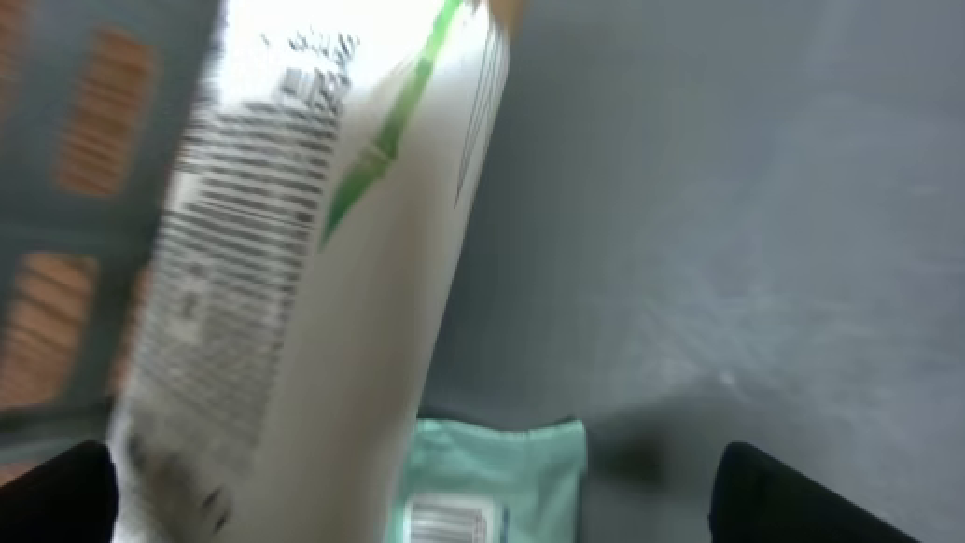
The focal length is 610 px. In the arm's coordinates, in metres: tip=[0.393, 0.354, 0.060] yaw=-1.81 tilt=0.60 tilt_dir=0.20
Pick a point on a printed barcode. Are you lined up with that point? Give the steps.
Printed barcode: pixel (450, 521)
Going straight down, the gripper lands at: (440, 442)
Gap right in the image: about 0.003 m
Gap up in the image: about -0.014 m
Image right, in the arm's axes = (cos(yaw), sin(yaw)) = (cos(-1.81), sin(-1.81)) = (-0.237, -0.972)
Image up, in the arm's axes = (-sin(yaw), cos(yaw)) = (0.972, -0.237)
Move = gap right * image right + gap up * image up = 0.003 * (-0.237, -0.972) + (-0.014) * (0.972, -0.237) = (-0.014, 0.000) m
Goal = tip + move = (0.393, 0.354) + (-0.014, 0.000) = (0.379, 0.354) m
Distance to move = sqrt((-0.014)^2 + 0.000^2) = 0.014 m
Lined up (within 0.02 m)? 0.014 < 0.02, so yes
